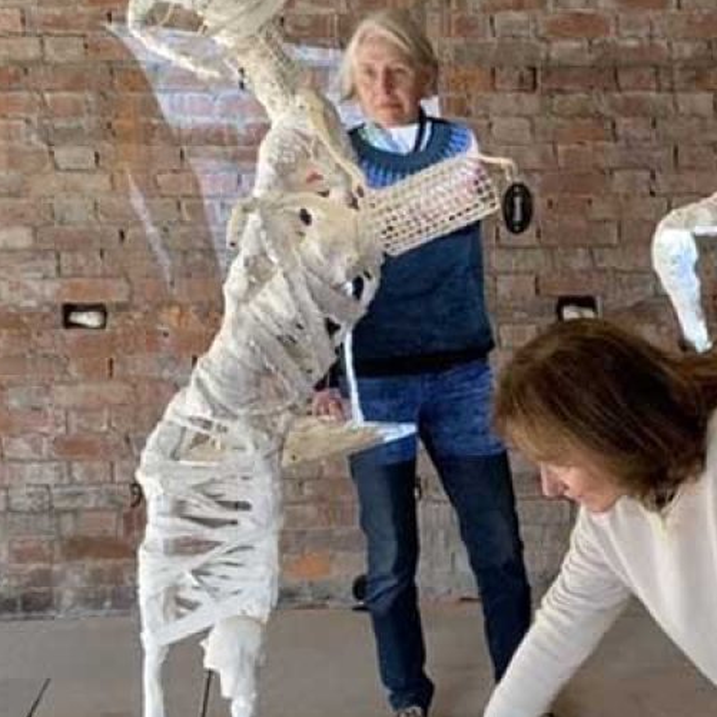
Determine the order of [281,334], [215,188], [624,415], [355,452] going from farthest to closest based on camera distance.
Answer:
[215,188] → [355,452] → [281,334] → [624,415]

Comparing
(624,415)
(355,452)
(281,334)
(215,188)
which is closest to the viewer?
(624,415)

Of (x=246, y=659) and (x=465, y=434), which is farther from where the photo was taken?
(x=465, y=434)

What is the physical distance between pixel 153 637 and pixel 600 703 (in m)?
1.38

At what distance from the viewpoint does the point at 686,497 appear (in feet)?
4.31

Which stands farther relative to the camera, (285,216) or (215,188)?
(215,188)

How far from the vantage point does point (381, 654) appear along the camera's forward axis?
2741 millimetres

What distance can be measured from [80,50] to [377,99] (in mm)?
1485

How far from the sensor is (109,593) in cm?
380

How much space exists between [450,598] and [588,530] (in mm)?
2390

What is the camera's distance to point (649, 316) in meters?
3.83

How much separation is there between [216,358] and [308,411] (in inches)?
16.0

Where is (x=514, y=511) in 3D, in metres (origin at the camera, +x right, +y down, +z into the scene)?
(0.32, 0.31, 2.68)

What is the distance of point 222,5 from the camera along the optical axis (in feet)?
6.20

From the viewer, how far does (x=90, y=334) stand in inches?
148

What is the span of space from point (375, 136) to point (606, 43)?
1.48 metres

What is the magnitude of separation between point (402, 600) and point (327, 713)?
0.47m

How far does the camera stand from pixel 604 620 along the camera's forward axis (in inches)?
61.2

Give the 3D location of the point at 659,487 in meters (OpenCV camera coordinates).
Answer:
(0.30, 0.13, 1.30)

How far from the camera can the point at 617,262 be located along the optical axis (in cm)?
380

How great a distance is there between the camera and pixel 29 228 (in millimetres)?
3715

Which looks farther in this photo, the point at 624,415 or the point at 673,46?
the point at 673,46

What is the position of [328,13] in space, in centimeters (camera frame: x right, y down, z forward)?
(-8, -95, 369)
